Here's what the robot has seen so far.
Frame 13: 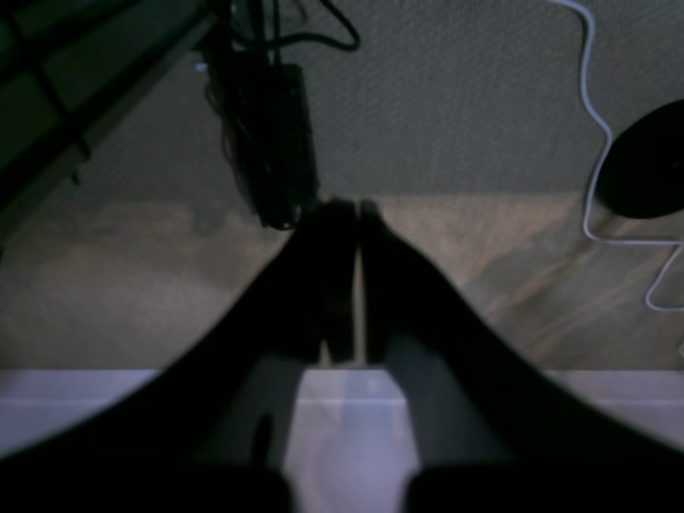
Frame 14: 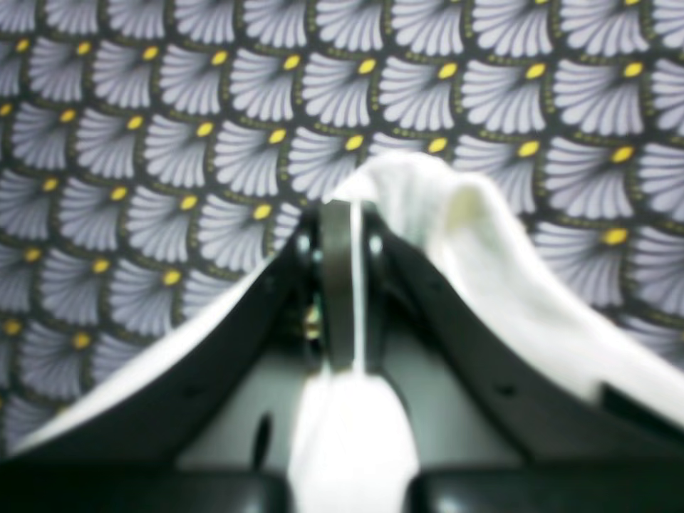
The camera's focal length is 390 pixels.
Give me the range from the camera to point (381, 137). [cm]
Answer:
13.1 cm
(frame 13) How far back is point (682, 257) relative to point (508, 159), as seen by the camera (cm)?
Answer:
7.3 cm
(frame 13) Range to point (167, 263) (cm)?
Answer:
40.5 cm
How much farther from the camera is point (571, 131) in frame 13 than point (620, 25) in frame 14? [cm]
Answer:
19.9 cm
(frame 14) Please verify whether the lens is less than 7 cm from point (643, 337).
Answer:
no
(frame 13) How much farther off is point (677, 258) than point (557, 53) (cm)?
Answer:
12.9 cm
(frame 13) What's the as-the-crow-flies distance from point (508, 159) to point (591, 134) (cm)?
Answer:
6.9 cm
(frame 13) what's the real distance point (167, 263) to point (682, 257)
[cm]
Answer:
54.8 cm
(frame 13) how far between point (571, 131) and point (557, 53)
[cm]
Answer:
6.9 cm
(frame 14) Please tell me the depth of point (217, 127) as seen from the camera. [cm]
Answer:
14.3 cm
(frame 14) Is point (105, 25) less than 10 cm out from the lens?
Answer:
no
